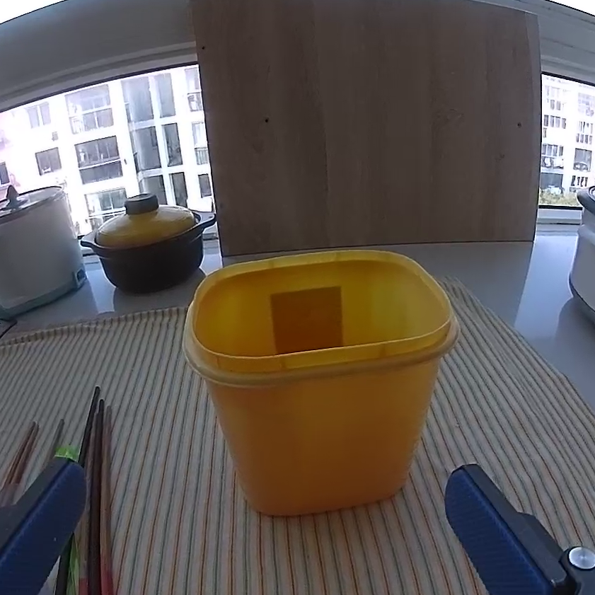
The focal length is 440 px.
The estimated width of the tall yellow plastic tub is 118 millimeters.
Tip to tip, the tall yellow plastic tub measures about 172 millimeters.
Relative to the camera, the tall yellow plastic tub sits at a depth of 205 millimeters.
